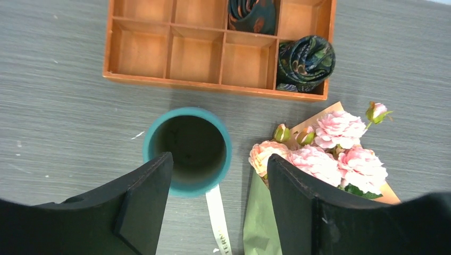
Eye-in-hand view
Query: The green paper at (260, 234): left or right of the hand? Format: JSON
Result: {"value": "right"}
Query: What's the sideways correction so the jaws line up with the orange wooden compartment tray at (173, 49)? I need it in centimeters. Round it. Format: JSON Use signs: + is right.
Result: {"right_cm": -8}
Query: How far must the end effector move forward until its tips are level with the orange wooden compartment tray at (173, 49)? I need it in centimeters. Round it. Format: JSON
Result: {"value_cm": 27}
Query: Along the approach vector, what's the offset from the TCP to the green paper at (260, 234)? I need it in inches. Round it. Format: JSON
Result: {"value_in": 1}
